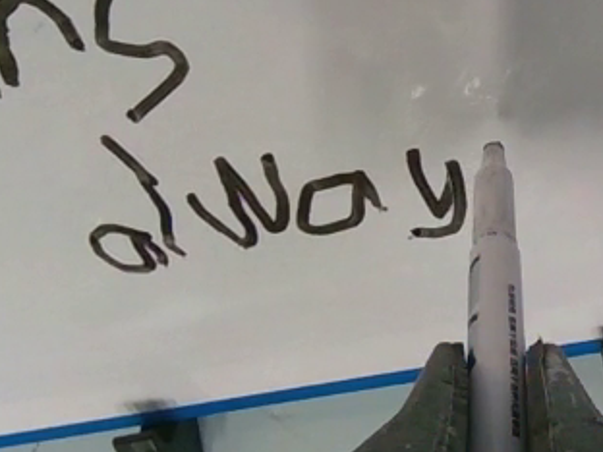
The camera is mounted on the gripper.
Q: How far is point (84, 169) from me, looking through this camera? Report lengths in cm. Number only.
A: 21.2
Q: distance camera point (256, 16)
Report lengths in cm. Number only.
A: 17.6
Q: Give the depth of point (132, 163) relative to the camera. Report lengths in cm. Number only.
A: 20.8
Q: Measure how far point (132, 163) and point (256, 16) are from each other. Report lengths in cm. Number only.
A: 5.2
